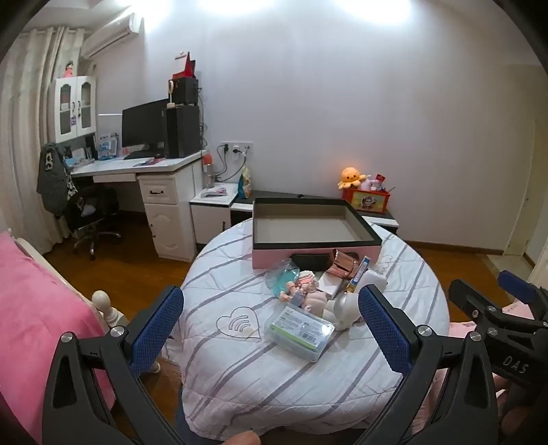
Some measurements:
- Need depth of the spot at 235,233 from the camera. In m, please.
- About 0.53 m from the camera.
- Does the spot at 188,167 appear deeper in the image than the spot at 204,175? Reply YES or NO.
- NO
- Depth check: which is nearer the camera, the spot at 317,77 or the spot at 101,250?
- The spot at 317,77.
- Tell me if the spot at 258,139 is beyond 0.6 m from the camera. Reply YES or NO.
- YES
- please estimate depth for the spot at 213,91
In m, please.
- The depth is 1.36 m.
